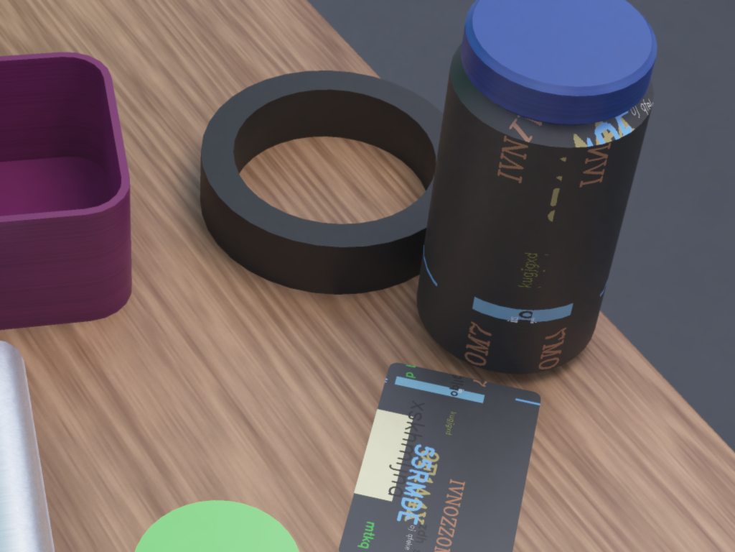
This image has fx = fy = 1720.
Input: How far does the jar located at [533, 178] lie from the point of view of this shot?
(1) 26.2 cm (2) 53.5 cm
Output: 2
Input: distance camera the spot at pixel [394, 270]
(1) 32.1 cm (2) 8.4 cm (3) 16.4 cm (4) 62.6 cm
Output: 4
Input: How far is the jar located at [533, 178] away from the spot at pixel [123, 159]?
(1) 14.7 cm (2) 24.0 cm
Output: 1
